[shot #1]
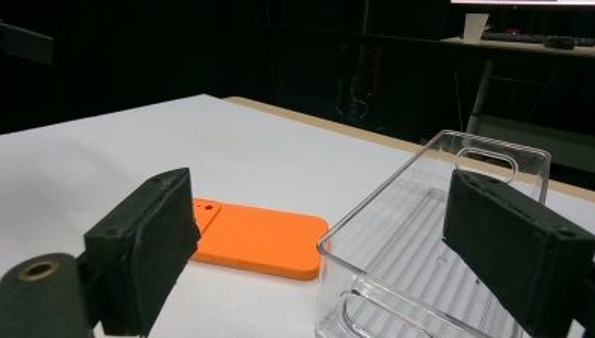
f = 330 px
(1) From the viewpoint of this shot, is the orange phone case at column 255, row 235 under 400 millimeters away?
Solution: Yes
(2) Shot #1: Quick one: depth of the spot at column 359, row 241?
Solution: About 237 millimeters
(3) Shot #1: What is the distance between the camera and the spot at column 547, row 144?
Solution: About 1476 millimeters
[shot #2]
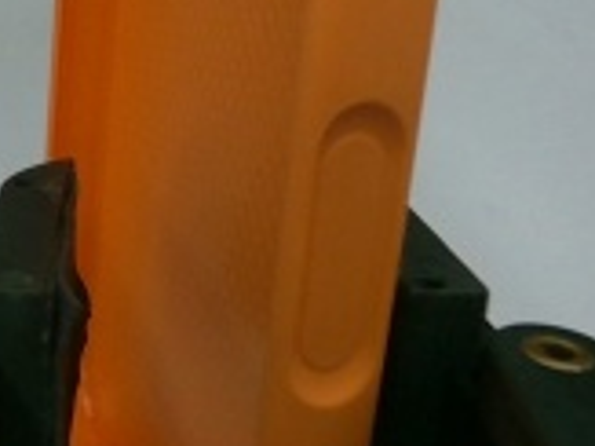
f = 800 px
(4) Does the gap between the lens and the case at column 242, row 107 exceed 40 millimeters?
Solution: Yes
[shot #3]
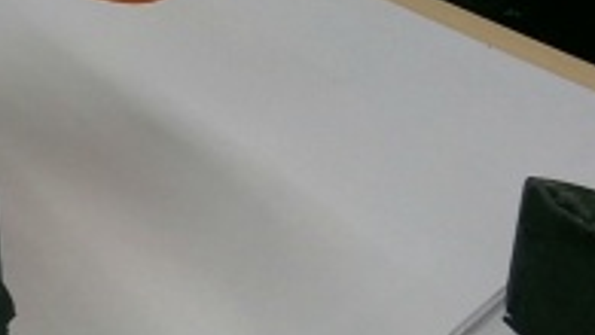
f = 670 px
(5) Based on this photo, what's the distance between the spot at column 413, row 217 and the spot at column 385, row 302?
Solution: About 59 millimeters
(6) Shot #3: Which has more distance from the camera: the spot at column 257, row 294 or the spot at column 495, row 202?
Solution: The spot at column 495, row 202
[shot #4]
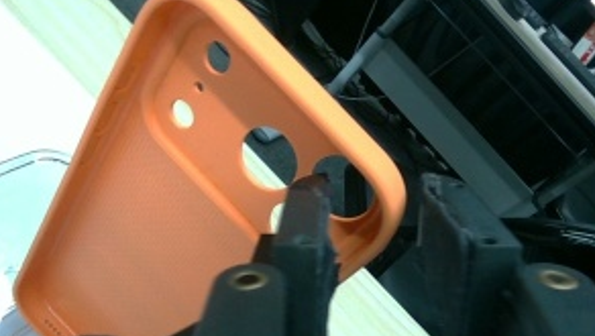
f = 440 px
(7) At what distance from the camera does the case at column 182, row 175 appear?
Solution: About 117 millimeters
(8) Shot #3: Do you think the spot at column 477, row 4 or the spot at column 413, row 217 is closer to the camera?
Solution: The spot at column 413, row 217
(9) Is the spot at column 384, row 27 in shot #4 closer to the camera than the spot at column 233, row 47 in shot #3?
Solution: No
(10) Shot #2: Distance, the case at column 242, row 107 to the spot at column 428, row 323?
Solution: About 26 millimeters
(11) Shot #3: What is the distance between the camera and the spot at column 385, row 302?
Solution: About 272 millimeters
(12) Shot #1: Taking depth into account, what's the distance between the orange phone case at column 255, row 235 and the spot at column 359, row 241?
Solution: About 94 millimeters
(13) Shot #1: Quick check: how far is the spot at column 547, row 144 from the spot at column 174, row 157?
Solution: About 1654 millimeters
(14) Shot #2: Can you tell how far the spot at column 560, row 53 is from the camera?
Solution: About 330 millimeters
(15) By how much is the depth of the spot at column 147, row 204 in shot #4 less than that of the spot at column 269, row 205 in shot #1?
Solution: 221 millimeters
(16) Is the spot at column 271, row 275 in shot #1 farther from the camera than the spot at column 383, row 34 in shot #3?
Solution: No
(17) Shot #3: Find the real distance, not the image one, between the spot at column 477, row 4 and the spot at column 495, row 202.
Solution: About 1908 millimeters
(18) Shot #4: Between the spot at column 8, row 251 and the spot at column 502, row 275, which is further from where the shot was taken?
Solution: The spot at column 8, row 251
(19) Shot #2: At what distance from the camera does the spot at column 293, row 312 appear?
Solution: About 67 millimeters
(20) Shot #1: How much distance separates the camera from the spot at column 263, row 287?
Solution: About 249 millimeters
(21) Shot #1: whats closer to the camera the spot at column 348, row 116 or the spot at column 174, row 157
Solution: The spot at column 174, row 157
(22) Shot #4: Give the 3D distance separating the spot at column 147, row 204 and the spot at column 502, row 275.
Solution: About 96 millimeters
